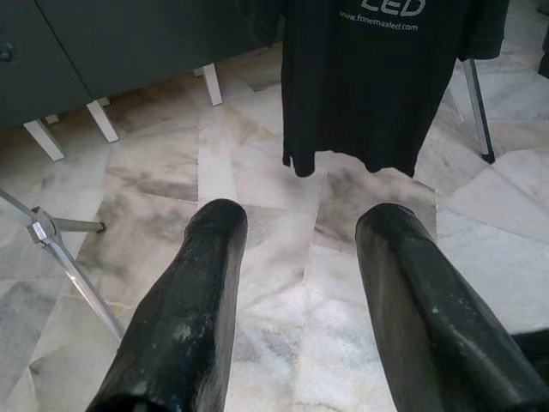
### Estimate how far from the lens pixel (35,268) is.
Looks like 87.9 centimeters.

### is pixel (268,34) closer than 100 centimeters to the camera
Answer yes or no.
yes

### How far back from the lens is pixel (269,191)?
That's 96.0 centimeters.

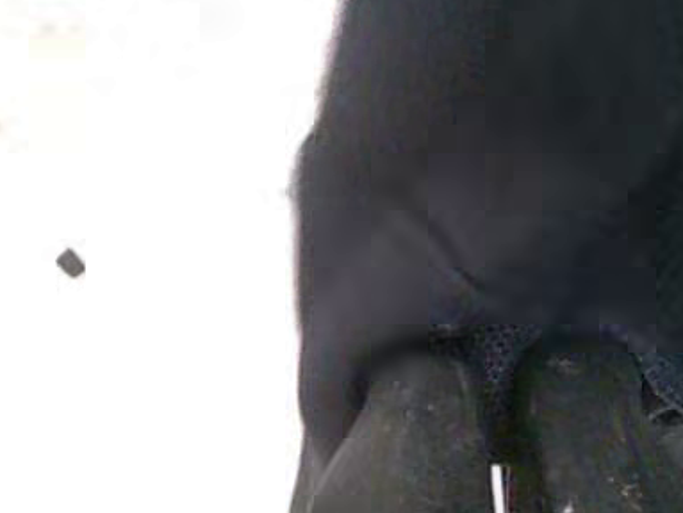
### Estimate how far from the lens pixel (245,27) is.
Looks like 98.1 centimeters.

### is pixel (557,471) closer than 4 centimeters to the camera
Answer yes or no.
no

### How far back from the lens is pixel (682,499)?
That's 5.7 centimeters.

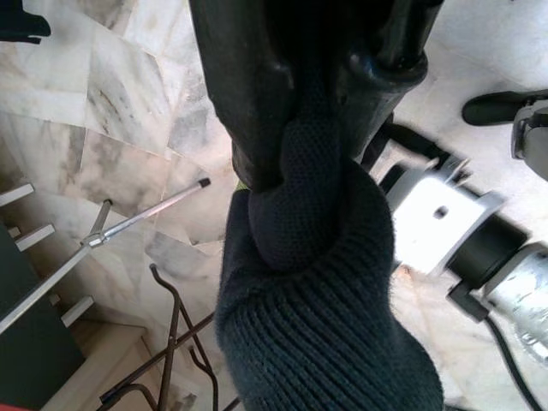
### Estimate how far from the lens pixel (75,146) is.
Looks like 115.6 centimeters.

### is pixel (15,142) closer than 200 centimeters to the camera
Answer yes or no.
yes

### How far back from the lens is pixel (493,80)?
That's 71.1 centimeters.

